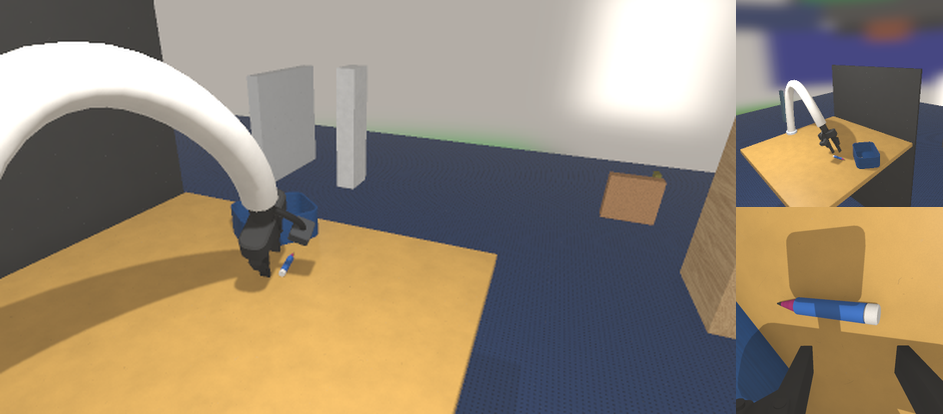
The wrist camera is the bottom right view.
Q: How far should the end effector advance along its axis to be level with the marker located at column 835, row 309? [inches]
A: 0.6
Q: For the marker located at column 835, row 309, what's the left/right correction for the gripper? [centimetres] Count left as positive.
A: 1.2
